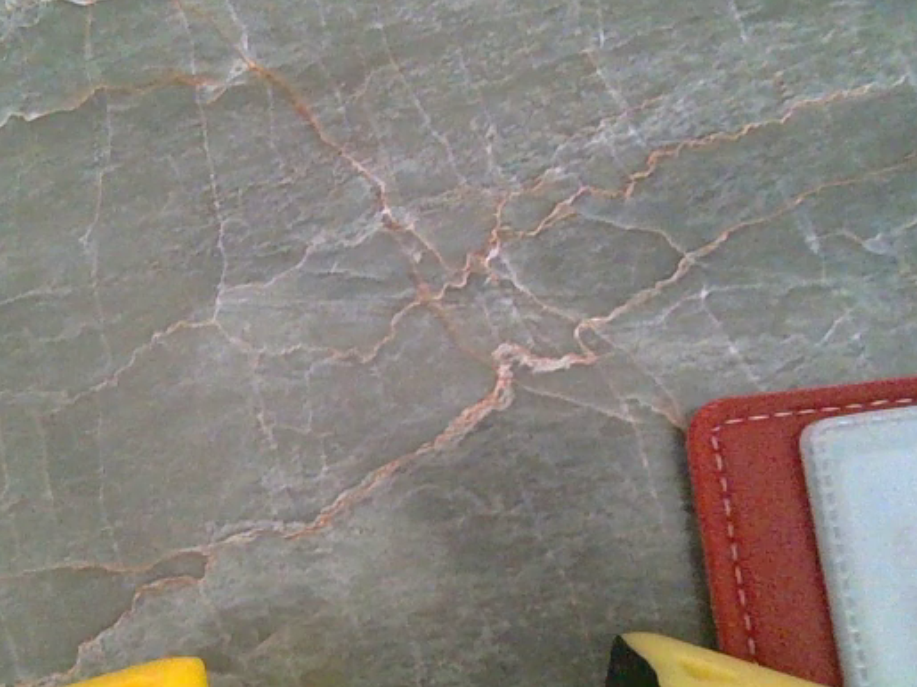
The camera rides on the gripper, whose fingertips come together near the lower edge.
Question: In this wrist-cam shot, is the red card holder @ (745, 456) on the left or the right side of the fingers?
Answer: right

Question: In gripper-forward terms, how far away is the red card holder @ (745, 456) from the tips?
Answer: 1.2 cm

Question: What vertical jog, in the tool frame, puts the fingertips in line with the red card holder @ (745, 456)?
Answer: up: 2.7 cm

